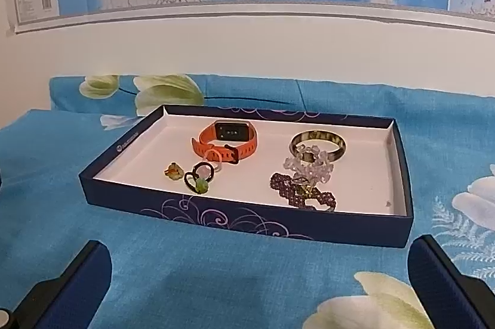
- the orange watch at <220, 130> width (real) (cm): 7.2
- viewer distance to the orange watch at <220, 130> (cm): 43.1
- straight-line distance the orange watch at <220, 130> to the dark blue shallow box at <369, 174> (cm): 17.9
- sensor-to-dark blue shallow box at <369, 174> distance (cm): 36.0
